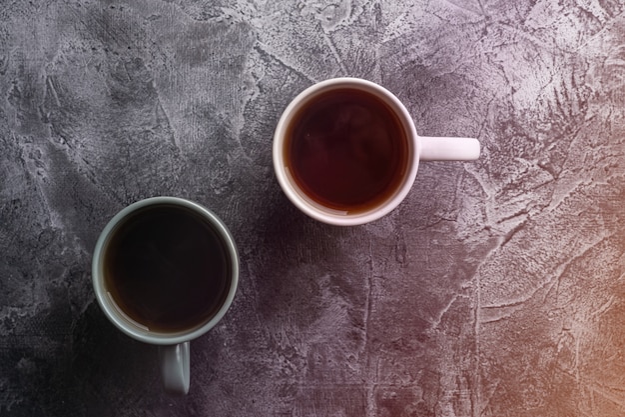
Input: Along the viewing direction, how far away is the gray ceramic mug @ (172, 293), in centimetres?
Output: 56 cm
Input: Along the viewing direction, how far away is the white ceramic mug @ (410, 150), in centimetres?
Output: 55 cm
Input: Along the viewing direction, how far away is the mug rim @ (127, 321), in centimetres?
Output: 55 cm
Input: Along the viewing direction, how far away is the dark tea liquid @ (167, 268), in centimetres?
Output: 56 cm
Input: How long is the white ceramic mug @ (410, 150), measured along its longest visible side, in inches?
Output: 5 in
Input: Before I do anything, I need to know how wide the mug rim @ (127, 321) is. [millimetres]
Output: 83 mm
